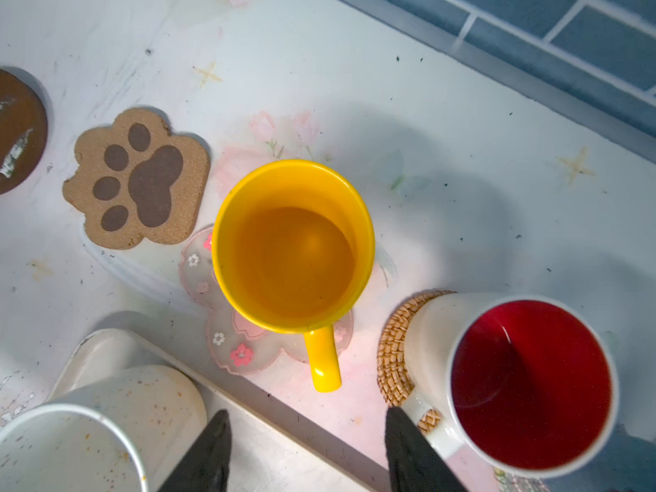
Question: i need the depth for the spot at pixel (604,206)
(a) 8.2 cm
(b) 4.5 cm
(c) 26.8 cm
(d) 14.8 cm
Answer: c

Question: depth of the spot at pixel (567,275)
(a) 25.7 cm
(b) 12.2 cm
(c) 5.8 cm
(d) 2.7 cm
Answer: a

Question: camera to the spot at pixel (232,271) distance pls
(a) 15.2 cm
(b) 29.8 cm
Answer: a

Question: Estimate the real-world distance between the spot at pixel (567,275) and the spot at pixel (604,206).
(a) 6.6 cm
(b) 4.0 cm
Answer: a

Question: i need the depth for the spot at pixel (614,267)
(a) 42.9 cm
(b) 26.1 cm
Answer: b

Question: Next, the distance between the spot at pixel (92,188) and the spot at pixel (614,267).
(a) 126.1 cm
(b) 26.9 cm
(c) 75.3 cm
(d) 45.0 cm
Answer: d

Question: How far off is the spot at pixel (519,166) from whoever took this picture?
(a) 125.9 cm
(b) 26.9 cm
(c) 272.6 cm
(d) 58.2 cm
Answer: b

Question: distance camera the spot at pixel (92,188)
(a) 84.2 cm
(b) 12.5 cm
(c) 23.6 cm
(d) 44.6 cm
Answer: c

